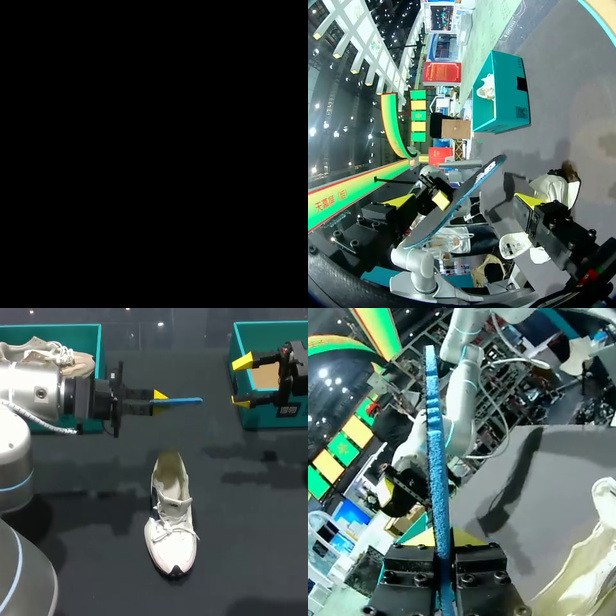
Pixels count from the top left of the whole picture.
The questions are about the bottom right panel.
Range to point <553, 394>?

The range from the camera to point <553, 394> is 2.56 meters.

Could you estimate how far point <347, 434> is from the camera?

Point <347, 434> appears at a camera distance of 5.57 meters.

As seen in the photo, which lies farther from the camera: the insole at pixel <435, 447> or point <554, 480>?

Between the insole at pixel <435, 447> and point <554, 480>, the greater distance from the camera belongs to point <554, 480>.

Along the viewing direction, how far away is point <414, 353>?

Relative to the camera, point <414, 353> sits at a depth of 2.01 meters.

